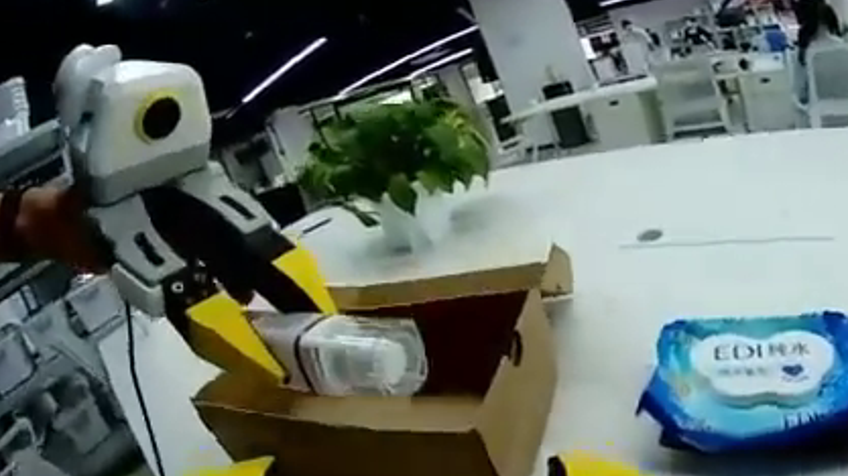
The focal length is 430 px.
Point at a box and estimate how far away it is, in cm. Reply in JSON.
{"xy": [444, 454], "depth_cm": 22.2}
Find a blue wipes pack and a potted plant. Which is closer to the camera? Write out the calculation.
Blue wipes pack: at (743, 383), depth ≈ 20.4 cm
Potted plant: at (395, 155), depth ≈ 73.7 cm
Compare the depths: 20.4 < 73.7
Closer to the camera: blue wipes pack
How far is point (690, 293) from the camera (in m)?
0.37
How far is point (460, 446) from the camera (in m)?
0.21
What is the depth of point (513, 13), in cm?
477.2
